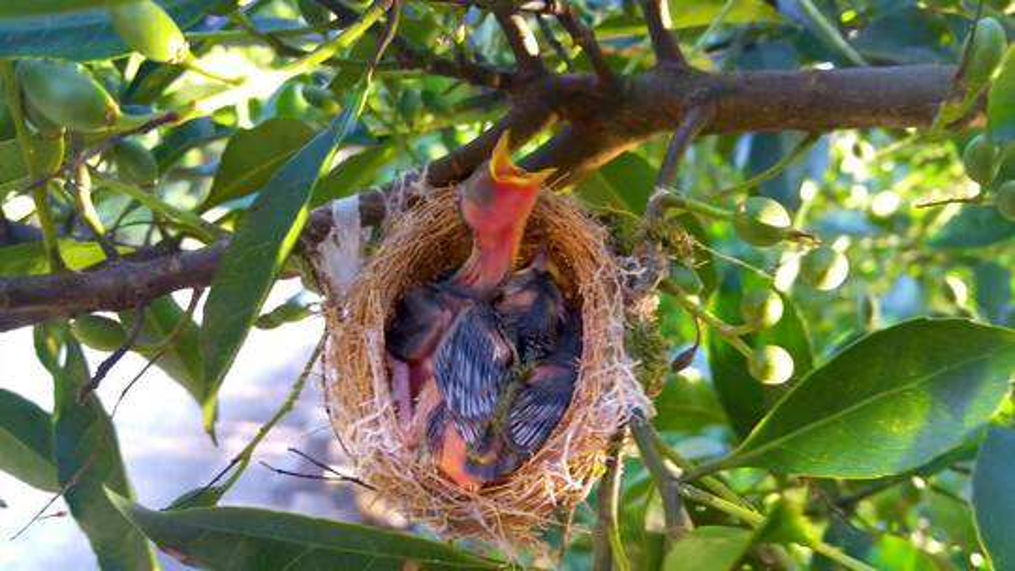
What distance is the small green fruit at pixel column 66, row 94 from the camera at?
0.305m.

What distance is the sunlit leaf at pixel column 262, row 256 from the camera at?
0.311m.

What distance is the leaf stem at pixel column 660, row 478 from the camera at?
0.349m.

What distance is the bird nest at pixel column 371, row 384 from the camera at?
0.406m.

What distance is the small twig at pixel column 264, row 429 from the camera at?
0.361m.

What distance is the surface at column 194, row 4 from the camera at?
0.332m.

